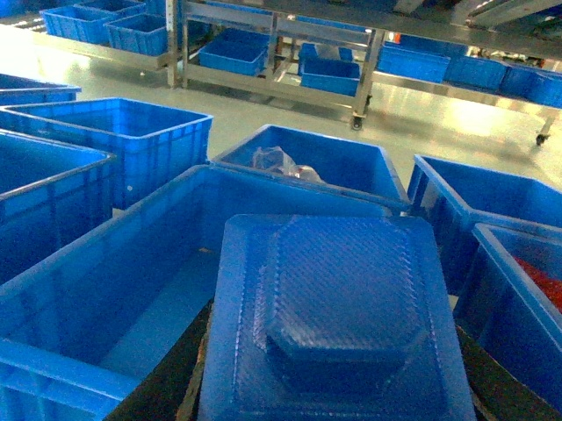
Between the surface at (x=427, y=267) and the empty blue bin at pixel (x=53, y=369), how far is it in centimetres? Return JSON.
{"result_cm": 22.1}
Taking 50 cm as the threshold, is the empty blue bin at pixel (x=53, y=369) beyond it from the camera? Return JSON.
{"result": false}
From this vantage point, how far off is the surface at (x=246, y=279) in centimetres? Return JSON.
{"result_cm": 6.7}
